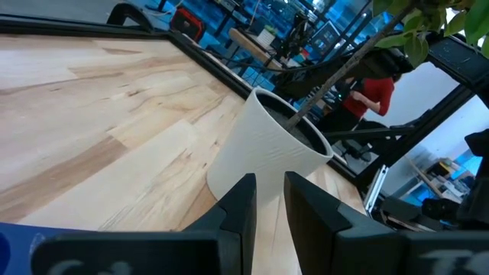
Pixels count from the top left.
1. Is the separation between the plant pot near [262, 151] and the tool tip below 300 mm? Answer yes or no.
yes
